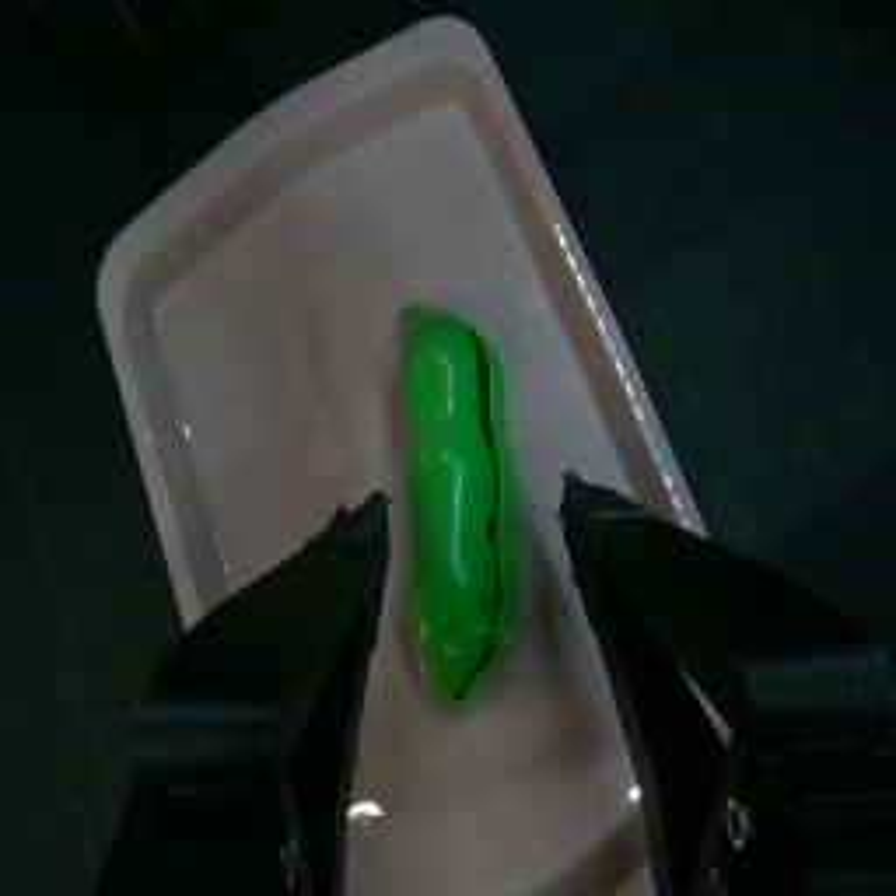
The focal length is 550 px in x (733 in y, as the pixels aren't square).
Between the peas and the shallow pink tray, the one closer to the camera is the peas.
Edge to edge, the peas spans 3 centimetres.
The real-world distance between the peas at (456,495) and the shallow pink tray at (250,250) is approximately 12 centimetres.
